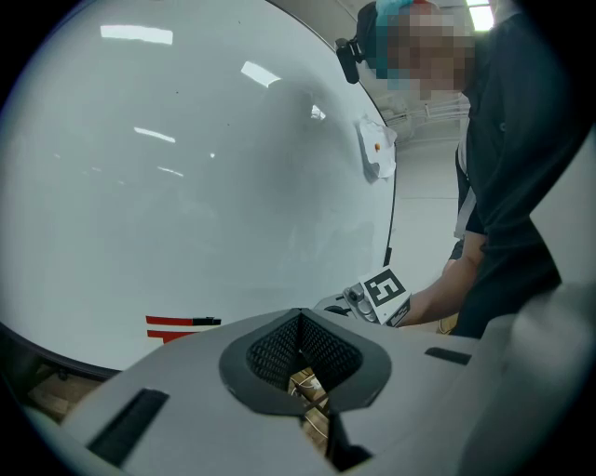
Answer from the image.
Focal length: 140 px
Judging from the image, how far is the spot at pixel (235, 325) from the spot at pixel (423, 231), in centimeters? Close to 216.0 cm.
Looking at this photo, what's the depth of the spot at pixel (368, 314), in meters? Maybe 0.192 m.
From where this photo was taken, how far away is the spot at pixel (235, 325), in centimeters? Roughly 7.9 cm from the viewpoint.
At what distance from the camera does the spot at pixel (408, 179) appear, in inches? Estimated at 66.8 in.
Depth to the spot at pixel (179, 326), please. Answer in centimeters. That's 12.3 cm.
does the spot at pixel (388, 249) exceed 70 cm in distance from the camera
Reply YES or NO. NO
